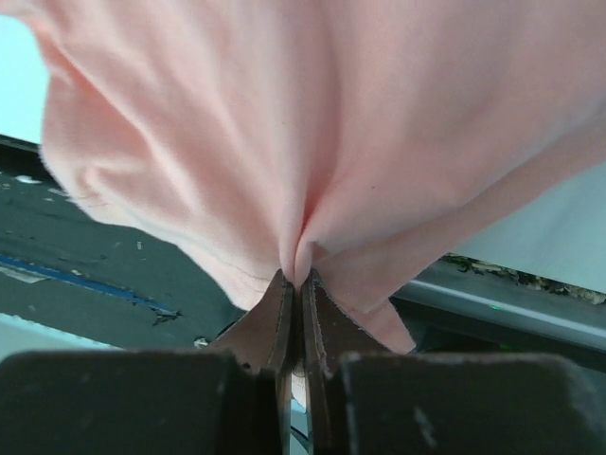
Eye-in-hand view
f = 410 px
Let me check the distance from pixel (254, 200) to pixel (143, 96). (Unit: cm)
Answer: about 4.9 centimeters
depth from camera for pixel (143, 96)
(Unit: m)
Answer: about 0.131 meters
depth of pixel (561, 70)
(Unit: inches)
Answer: about 4.1 inches
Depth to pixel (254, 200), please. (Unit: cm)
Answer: about 13.7 centimeters
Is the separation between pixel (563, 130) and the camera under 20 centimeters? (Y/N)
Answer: Y
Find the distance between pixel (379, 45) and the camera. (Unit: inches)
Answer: about 4.3 inches
